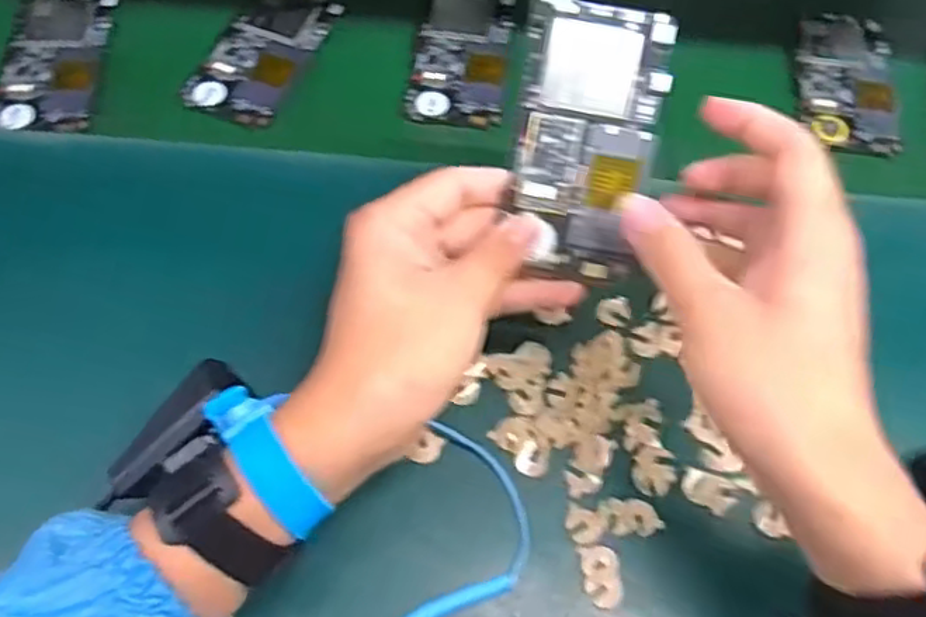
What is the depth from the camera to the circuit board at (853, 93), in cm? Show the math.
Edges: (846, 14), (846, 151)
True size across the line of sight ~ 9.5 cm
Size in pixels = 151 - 14 = 137 px
Focal length ~ 800 px
Distance = focal length * true size / size in pixels = 800 * 9.5 / 137 = 55.5 cm
